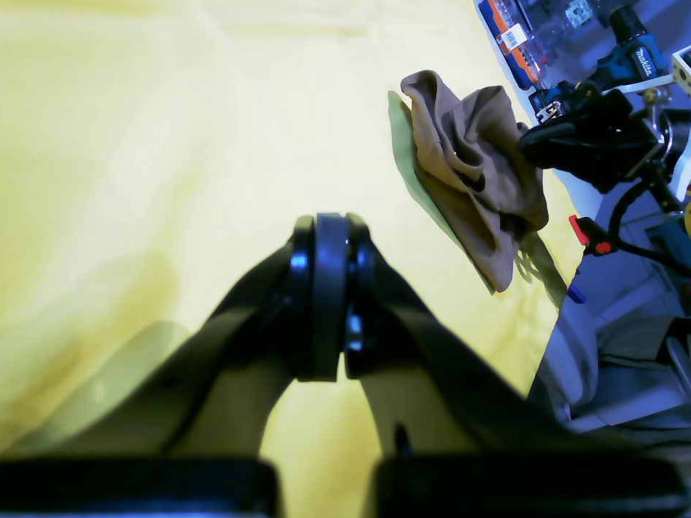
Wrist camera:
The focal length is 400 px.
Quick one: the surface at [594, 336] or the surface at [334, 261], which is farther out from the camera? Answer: the surface at [594, 336]
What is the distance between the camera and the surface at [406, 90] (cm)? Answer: 37.9 cm
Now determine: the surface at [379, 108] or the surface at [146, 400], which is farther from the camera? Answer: the surface at [379, 108]
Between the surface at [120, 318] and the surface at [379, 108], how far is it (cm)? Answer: 28.8 cm
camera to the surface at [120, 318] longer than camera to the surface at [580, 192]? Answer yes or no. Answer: no
